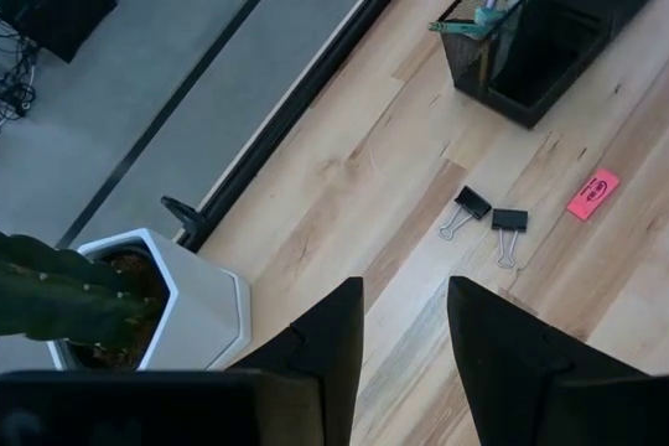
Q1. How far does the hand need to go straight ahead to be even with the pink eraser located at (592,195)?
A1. About 270 millimeters.

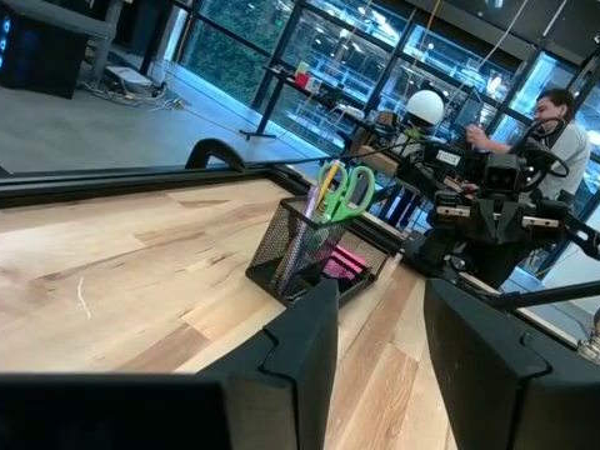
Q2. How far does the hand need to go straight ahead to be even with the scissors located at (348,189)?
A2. About 373 millimeters.

